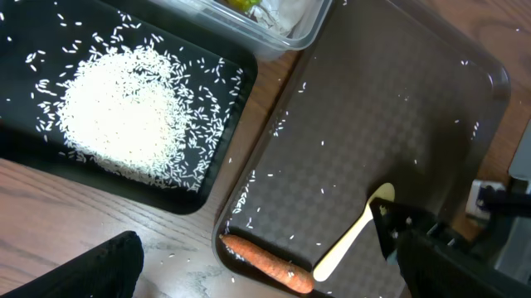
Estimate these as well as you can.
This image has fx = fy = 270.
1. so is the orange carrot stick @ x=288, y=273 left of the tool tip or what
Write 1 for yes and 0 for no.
0
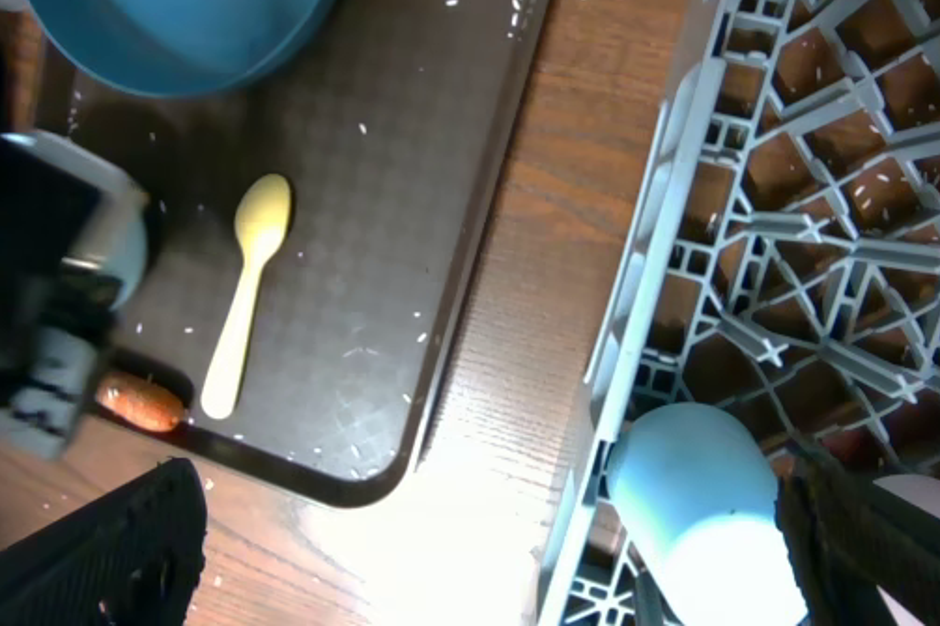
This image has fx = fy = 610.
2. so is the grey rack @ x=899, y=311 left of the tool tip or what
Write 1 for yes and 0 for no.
0
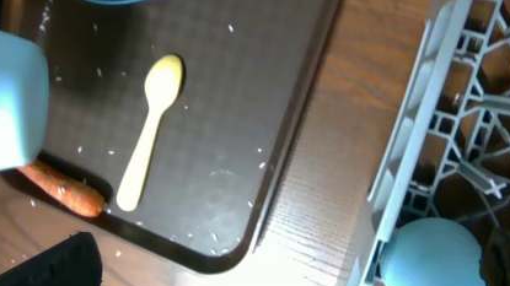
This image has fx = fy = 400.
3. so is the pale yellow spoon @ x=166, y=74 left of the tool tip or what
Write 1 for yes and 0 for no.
1
